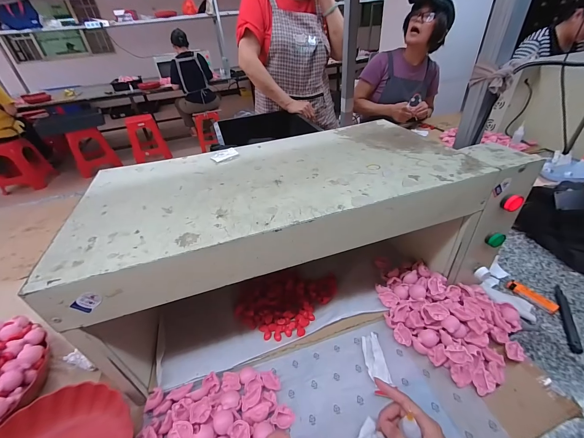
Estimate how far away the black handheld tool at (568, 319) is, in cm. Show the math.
Edge pixels: (557, 285), (577, 353)
True size across the line of sight ≈ 13.2 cm
Apparent size = sqrt((577 - 557)^2 + (353 - 285)^2) = 71 px
Focal length ≈ 260 px
Depth = focal length * true size / apparent size = 260 * 13.2 / 71 = 48.3 cm
